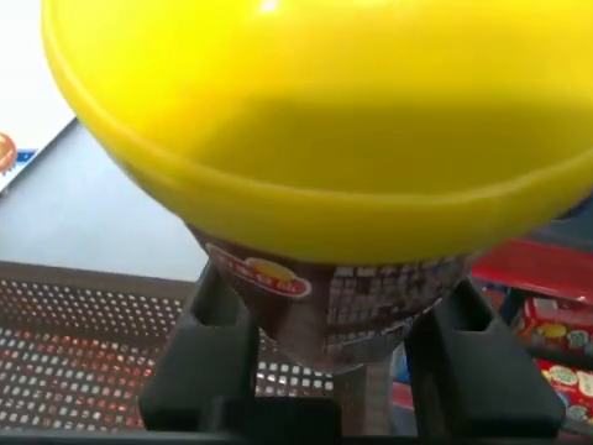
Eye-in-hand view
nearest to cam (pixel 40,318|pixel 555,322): Pixel 40,318.
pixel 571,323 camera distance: 62.5 cm.
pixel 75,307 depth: 38.7 cm.
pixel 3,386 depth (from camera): 38.1 cm.
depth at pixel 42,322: 41.1 cm.
